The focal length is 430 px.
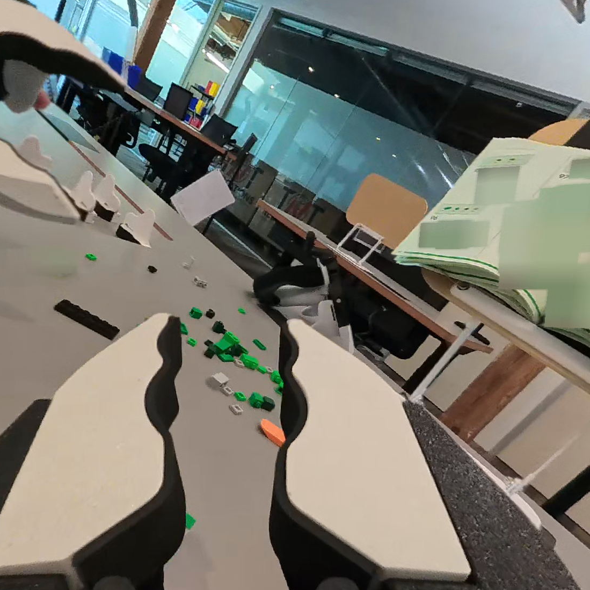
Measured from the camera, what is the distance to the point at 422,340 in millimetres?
2364

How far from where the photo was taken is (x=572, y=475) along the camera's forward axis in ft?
10.867

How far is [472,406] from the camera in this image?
96.39 inches

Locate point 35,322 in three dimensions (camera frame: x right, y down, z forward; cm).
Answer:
(-17.6, 2.0, 26.7)

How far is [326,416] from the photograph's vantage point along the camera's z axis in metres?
0.088

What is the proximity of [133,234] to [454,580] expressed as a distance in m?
0.627

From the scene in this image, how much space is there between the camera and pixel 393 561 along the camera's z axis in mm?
61

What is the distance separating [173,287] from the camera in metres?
0.481

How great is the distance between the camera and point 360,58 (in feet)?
16.473

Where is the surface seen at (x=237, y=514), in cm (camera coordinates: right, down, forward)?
(-3.4, 12.4, 22.4)

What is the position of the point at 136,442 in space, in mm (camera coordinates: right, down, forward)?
(-31, 28, 75)

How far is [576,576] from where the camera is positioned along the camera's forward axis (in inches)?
17.01

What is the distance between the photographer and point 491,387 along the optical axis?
7.931 feet
